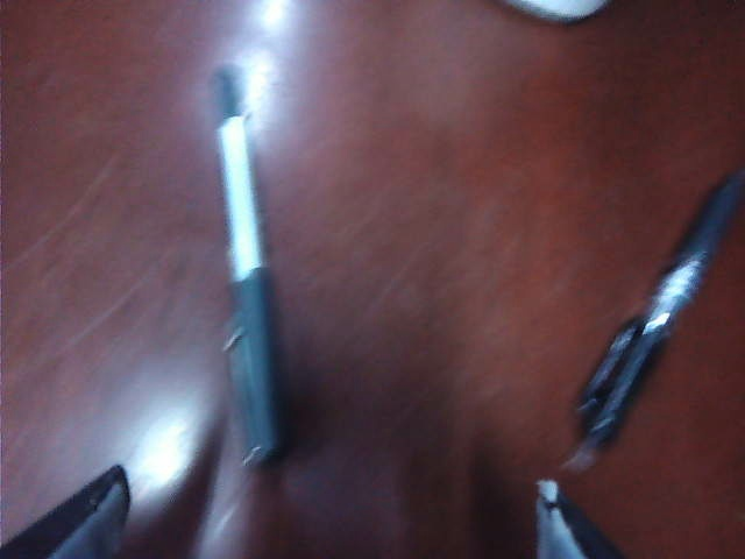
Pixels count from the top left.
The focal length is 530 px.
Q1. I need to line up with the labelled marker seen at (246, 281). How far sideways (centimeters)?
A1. 3.6 centimeters to the left

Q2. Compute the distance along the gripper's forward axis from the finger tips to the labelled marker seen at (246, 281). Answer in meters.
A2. 0.087 meters

